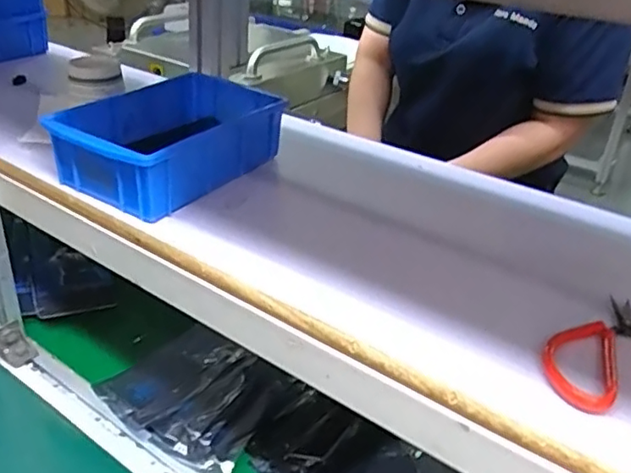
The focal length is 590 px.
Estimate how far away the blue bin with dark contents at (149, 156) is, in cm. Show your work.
Edge pixels: (58, 174), (286, 106)
Actual span ≈ 22.4 cm
Apparent span = √((286 - 58)² + (174 - 106)²) = 238 px
Distance = focal length × actual span / apparent span = 590 × 22.4 / 238 = 55.5 cm
